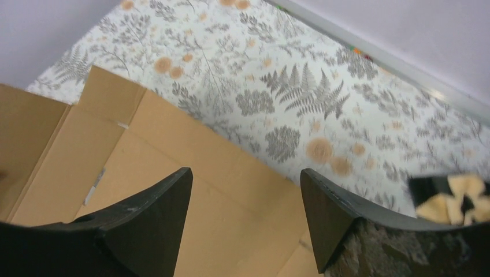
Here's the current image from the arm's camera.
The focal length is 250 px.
distance from fingertips to the cardboard near column 174, row 150 (mm)? -> About 174 mm
